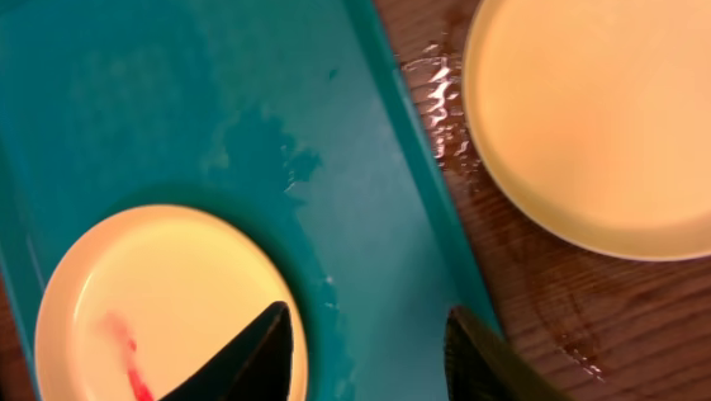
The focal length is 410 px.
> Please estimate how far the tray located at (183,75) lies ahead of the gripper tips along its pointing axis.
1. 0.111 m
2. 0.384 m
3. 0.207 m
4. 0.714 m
3
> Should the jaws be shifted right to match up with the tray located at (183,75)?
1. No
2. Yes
1
